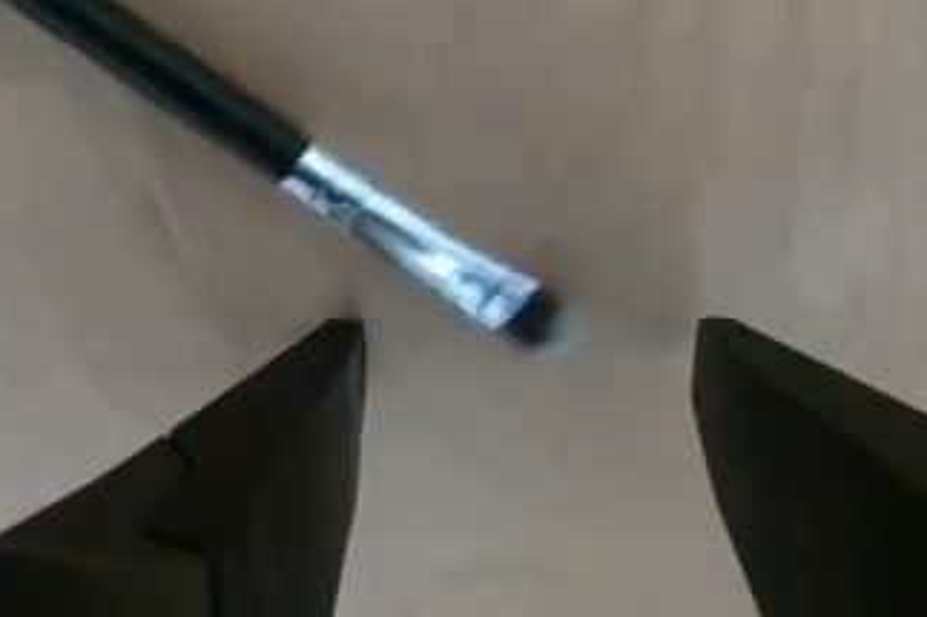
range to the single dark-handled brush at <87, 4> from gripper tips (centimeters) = 6
